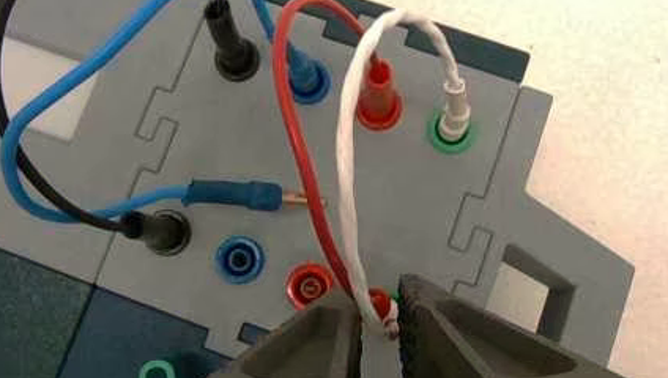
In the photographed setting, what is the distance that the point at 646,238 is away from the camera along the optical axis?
0.27 m

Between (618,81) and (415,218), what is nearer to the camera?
(415,218)

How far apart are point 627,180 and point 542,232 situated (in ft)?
0.36

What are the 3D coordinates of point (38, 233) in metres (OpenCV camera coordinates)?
(-0.087, 0.013, 0.199)

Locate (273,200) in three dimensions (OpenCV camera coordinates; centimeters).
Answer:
(-1.6, 0.3, 18.4)

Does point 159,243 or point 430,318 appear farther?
point 159,243

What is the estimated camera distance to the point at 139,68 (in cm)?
20.6

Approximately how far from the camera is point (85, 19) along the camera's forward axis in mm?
209

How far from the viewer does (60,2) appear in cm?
21.1

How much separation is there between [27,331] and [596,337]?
0.16 m

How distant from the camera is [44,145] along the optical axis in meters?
0.20

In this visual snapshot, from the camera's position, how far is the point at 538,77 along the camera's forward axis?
0.29 meters

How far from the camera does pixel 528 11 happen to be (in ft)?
0.96

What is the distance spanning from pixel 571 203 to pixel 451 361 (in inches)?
7.73

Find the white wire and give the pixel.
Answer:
[345,144]

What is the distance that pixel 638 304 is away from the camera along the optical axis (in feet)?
0.88

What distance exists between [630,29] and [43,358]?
0.26m

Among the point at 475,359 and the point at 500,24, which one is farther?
the point at 500,24
